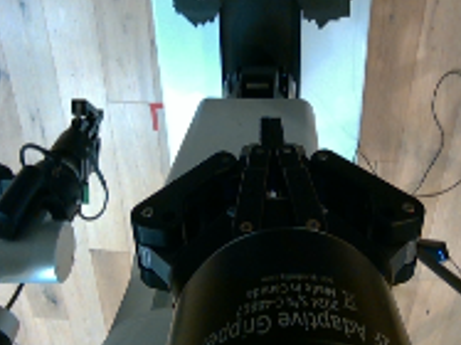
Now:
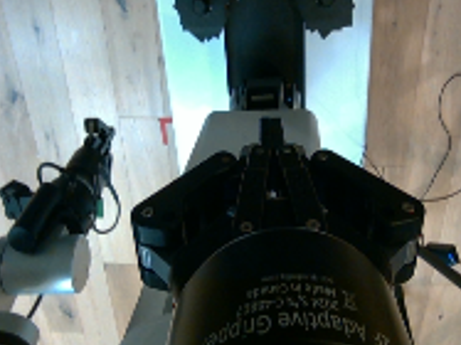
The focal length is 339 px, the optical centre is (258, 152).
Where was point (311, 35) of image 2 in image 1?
[308, 24]
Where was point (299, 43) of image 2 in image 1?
[296, 31]
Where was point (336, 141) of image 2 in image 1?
[330, 134]
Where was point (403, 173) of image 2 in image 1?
[395, 169]
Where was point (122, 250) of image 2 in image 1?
[109, 237]
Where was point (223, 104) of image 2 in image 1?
[216, 91]
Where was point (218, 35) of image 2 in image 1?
[213, 20]
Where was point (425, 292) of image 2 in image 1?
[413, 287]
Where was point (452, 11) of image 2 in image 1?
[449, 6]
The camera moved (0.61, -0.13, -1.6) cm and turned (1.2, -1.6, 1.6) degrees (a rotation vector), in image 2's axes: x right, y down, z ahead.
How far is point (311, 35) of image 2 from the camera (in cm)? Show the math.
Same point in image 1: (308, 24)
Lens distortion: too large to triangulate
Depth ~ 77.6 cm
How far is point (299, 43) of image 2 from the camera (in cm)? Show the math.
Same point in image 1: (296, 31)
Lens distortion: too large to triangulate
Depth ~ 79.0 cm
